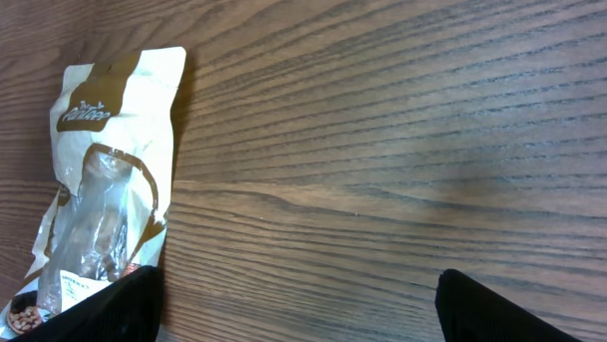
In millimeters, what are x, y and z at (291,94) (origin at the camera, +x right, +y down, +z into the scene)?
(-7, -45, 189)

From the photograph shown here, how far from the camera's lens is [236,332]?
20.0 cm

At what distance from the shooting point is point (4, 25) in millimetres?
334

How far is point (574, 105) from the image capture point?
13.3 cm

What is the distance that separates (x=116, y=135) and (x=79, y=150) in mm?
46

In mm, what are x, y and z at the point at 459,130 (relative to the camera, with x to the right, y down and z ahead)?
(73, -19, 151)

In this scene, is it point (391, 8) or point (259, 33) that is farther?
point (259, 33)

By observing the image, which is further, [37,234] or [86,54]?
[37,234]

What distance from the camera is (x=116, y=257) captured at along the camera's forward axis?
0.21 meters

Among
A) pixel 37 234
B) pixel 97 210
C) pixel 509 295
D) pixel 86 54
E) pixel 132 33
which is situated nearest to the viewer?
pixel 509 295

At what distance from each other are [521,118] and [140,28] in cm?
26.1

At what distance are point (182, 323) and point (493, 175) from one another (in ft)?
0.68

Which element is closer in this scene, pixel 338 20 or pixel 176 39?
pixel 338 20

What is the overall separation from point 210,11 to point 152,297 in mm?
193

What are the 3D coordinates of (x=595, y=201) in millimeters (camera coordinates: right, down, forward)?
(117, 12, 129)

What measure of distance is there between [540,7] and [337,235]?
14.0 centimetres

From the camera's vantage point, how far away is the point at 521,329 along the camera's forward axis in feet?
0.20

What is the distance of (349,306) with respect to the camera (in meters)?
0.17

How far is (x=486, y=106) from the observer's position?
0.480 feet

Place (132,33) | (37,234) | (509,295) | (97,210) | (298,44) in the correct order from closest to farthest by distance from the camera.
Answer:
(509,295)
(298,44)
(97,210)
(132,33)
(37,234)

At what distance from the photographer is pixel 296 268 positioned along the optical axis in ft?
0.60

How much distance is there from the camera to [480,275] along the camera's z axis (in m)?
0.15

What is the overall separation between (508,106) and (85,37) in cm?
32.2
